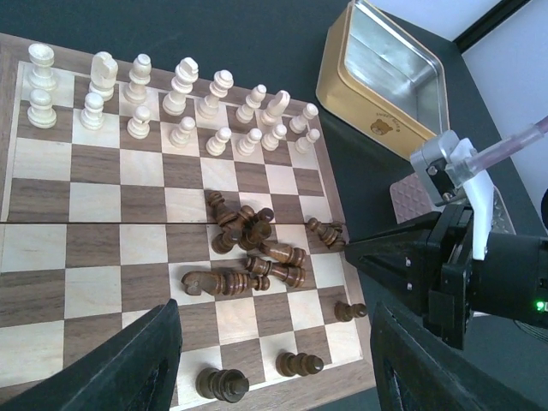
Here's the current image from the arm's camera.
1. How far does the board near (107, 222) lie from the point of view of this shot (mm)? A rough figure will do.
The camera is 222 mm from the board near (107, 222).
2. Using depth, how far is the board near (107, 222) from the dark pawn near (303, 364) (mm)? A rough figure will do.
The distance is about 161 mm.
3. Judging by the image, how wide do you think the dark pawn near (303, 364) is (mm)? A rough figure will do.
Best guess: 13 mm.
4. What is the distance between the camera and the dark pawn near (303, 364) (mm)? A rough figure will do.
Approximately 221 mm.
